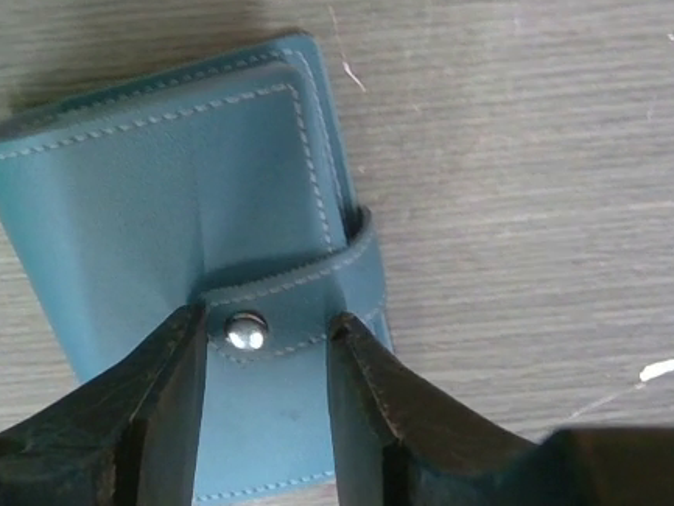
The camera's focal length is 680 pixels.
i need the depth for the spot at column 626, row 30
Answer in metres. 0.154 metres
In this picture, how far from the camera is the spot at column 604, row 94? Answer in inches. 6.3 inches
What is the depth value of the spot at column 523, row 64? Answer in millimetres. 155 millimetres
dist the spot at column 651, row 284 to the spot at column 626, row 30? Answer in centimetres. 6.9 centimetres
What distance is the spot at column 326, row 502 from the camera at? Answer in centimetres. 21.2 centimetres
